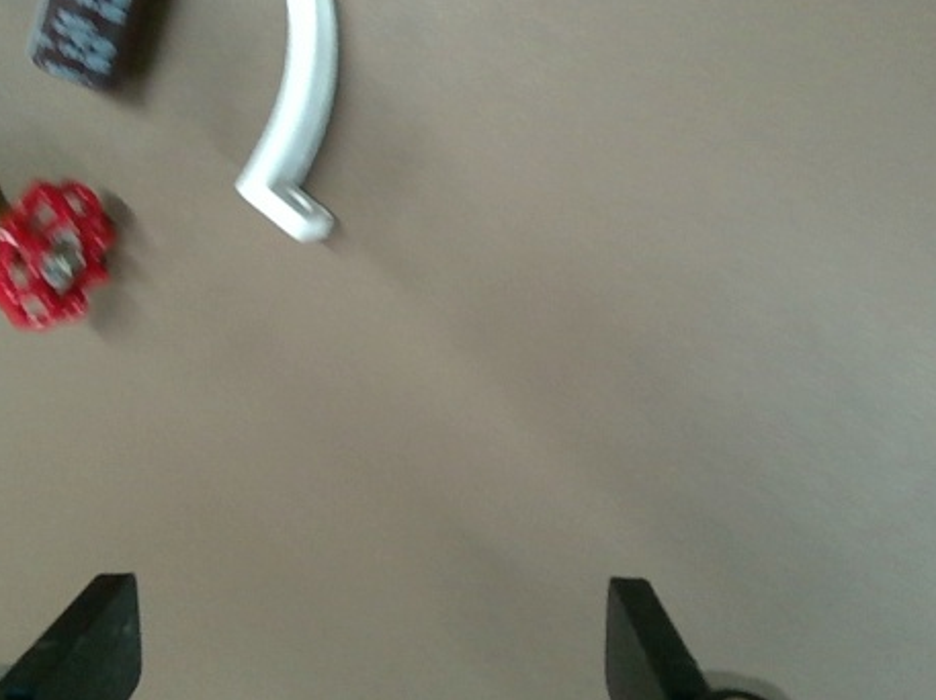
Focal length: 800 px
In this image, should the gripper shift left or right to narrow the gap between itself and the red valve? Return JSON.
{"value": "left"}
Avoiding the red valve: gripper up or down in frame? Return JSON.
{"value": "down"}
